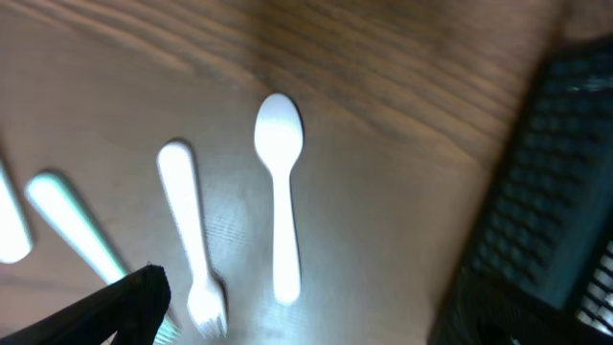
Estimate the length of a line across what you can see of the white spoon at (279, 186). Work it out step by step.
Physical size: about 16.3 cm
Edges: (279, 94), (279, 301)
Apparent size = 301 - 94 = 207 px
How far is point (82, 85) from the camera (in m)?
0.21
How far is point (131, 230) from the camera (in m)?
0.23
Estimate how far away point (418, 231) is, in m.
0.25
